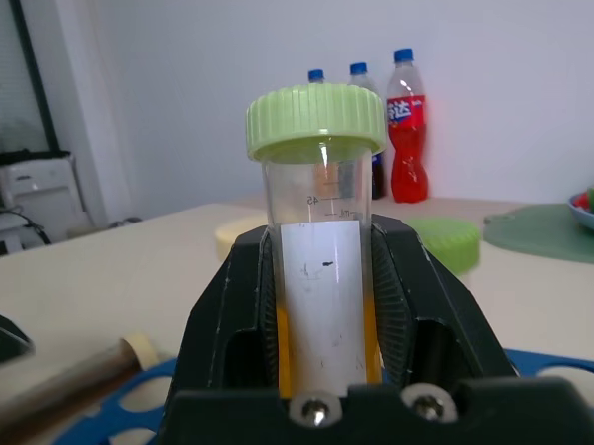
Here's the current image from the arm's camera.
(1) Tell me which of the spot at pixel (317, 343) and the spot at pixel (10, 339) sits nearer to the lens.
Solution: spot at pixel (317, 343)
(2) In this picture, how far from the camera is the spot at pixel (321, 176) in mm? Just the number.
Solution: 84
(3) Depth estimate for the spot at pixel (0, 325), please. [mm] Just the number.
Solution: 153
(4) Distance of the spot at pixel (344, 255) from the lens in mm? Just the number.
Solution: 86
